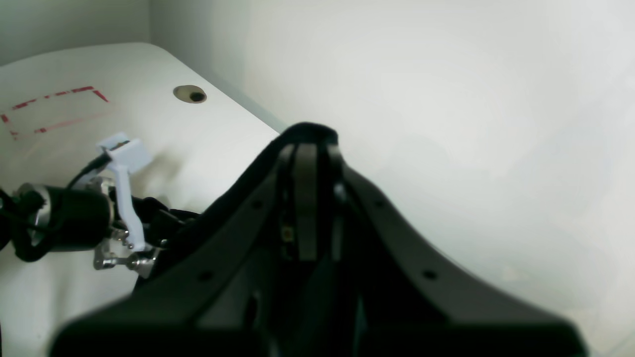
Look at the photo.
What's the camera depth reading for the spot at pixel (562, 95)? (Unit: centimetres) Don't use digits.

Forty-three centimetres.

I need to know: is the spot at pixel (567, 108) over 70 centimetres from the camera? (Y/N)

N.

From where this photo was taken, how far away is the spot at pixel (623, 124)? (Unit: centimetres) Don't use digits.

Forty-one centimetres.

From where this photo was taken, how far away is the spot at pixel (545, 274)? (Unit: centimetres) Don't use digits.

Fifty-five centimetres.

